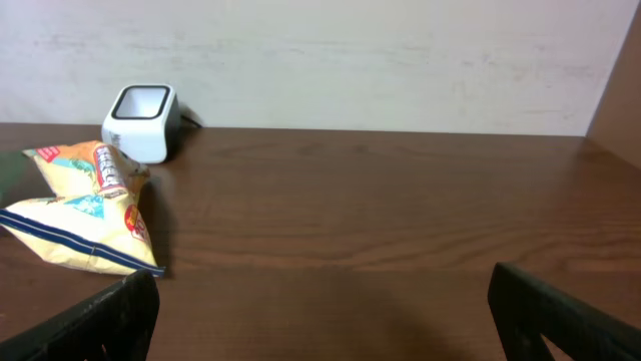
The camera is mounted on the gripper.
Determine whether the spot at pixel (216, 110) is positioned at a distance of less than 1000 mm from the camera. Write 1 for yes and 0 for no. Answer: 1
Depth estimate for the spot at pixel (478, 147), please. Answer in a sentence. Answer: The depth is 552 mm.
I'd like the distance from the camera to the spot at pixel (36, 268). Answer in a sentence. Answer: The depth is 307 mm.
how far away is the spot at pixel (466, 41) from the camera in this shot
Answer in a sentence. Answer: It's roughly 526 mm from the lens.
